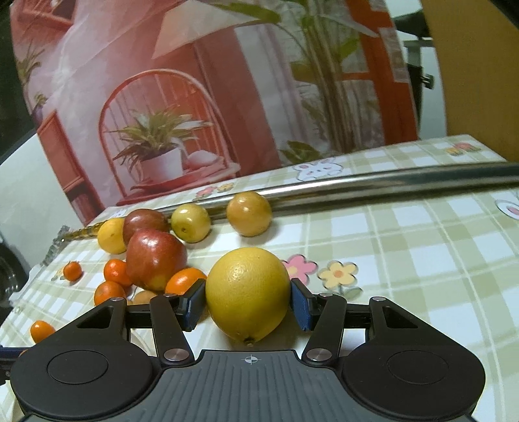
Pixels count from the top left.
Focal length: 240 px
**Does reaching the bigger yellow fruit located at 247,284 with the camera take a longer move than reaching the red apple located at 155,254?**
no

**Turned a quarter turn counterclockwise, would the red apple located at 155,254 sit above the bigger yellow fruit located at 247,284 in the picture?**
no

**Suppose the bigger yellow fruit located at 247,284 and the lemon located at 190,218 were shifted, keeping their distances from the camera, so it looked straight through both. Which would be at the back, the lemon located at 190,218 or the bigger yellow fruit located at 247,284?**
the lemon

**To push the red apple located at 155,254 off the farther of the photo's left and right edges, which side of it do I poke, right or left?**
left

